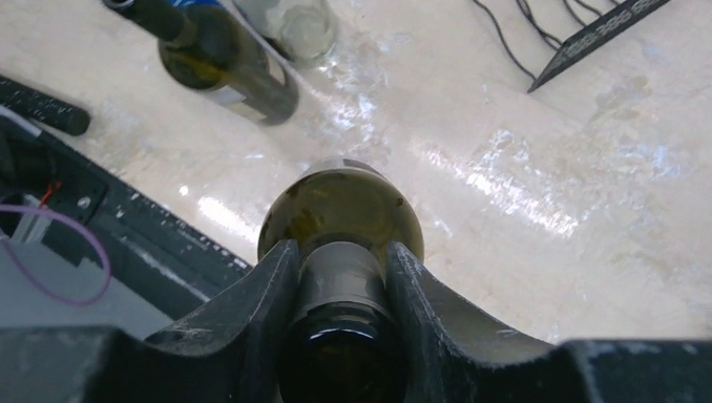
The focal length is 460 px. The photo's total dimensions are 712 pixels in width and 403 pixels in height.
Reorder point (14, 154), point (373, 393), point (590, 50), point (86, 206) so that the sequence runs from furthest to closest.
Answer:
point (86, 206) > point (14, 154) > point (590, 50) > point (373, 393)

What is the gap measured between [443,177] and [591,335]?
0.779 feet

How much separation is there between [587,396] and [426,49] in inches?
21.42

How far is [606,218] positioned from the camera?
1.656 feet

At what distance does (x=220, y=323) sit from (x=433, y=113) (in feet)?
1.60

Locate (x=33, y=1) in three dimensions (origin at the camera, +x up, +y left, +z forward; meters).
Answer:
(0.281, 0.453, 0.620)

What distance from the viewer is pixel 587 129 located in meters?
0.51

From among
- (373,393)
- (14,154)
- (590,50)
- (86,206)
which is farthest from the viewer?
(86,206)

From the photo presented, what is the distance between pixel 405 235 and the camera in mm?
185

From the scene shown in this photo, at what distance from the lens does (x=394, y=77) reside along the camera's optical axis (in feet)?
1.78

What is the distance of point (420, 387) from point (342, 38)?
1.715 feet

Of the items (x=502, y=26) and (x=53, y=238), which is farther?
(x=53, y=238)

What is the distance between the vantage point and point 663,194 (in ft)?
1.63

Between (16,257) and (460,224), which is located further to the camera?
(16,257)

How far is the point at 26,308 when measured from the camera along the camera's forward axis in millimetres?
602

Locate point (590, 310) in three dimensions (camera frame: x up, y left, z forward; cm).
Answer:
(-12.0, -25.8, 50.6)

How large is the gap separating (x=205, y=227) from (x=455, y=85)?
0.35 meters

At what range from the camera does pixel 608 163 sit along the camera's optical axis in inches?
19.88

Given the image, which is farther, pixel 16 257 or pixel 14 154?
pixel 16 257

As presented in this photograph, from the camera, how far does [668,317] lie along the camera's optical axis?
0.49 meters

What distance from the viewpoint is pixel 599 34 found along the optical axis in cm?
42.1

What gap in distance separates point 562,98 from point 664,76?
4.25 inches

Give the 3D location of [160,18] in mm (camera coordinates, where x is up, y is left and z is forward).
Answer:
(122, 131, 298)
